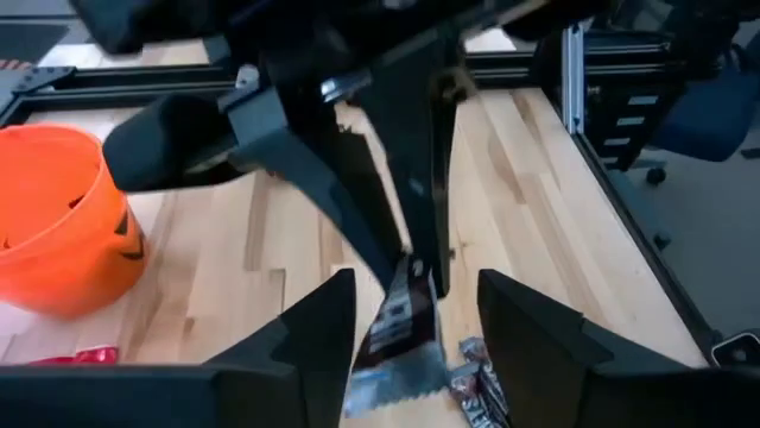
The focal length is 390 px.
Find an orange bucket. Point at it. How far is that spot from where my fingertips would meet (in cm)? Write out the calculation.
Where the fingertips would meet: at (419, 285), depth ≈ 11.0 cm
Orange bucket: at (73, 239), depth ≈ 27.7 cm
Forward = object depth - fingertip depth = 27.7 - 11.0 = 16.7 cm
Right of the fingertips ≈ -23.6 cm
Down from the fingertips ≈ -0.3 cm
Total distance = √(forward² + right² + down²) = √(16.7² + (-23.6)² + (-0.3)²) = 28.9 cm
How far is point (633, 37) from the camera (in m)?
0.636
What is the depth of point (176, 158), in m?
0.134
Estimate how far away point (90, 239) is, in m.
0.290
